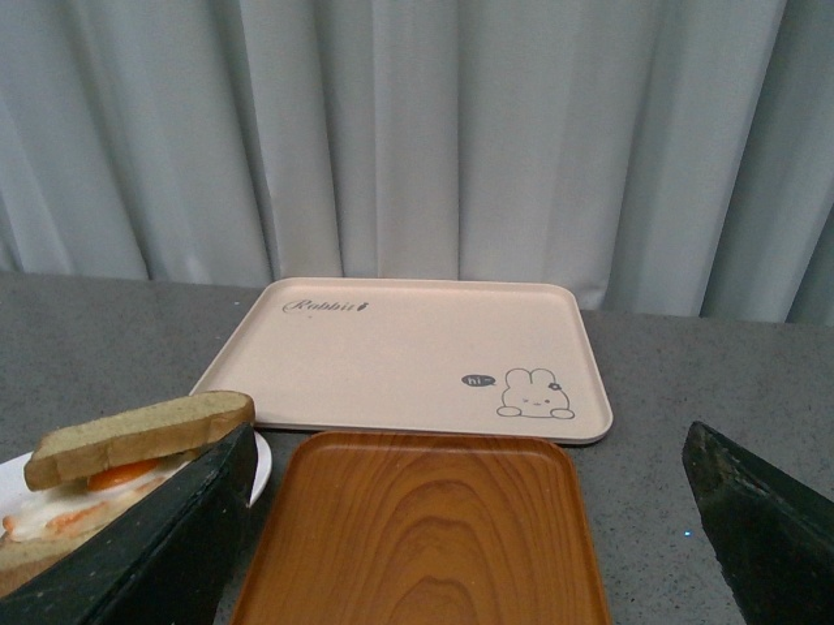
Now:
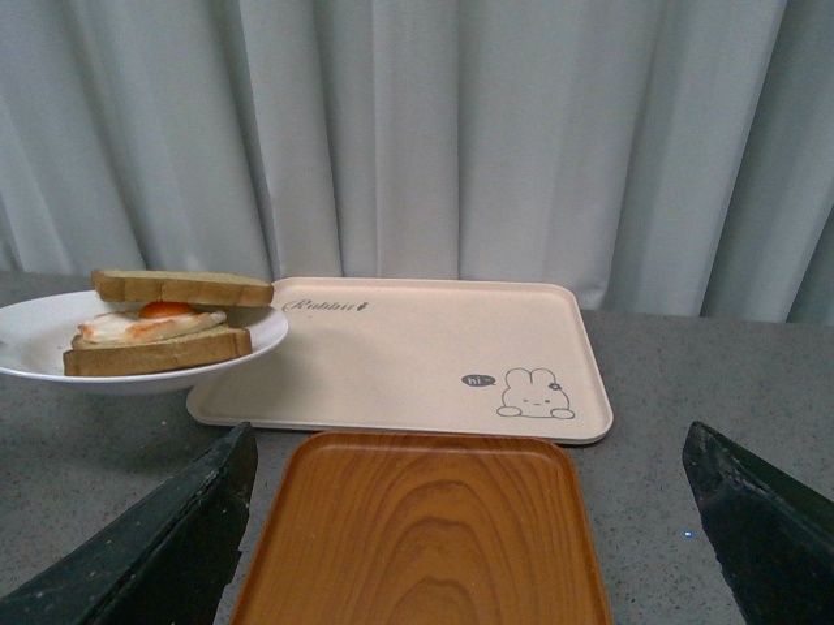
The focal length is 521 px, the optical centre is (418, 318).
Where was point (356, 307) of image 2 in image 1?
[356, 308]
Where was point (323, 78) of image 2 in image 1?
[324, 79]
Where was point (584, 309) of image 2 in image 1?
[584, 309]
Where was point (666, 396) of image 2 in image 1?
[666, 396]
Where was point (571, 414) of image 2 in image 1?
[571, 414]
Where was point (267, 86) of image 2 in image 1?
[268, 87]
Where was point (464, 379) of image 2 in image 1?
[464, 379]
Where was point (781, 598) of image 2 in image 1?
on the gripper
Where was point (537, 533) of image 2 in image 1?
[537, 532]
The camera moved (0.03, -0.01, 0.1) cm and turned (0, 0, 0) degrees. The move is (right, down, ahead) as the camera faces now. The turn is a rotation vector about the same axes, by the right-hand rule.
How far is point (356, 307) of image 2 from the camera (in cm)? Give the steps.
Same point in image 1: (356, 308)
Lens distortion: small
With the camera's turn undone = (356, 308) rotated by (0, 0, 0) degrees = (356, 308)
Parallax in y = 308 − 307 = 1 px, too small to triangulate
Depth by eye ≈ 62.1 cm
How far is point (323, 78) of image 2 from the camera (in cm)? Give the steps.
Same point in image 1: (324, 79)
Lens distortion: small
With the camera's turn undone = (324, 79) rotated by (0, 0, 0) degrees = (324, 79)
Parallax in x = 324 − 323 = 1 px, too small to triangulate
Depth by eye ≈ 55.1 cm
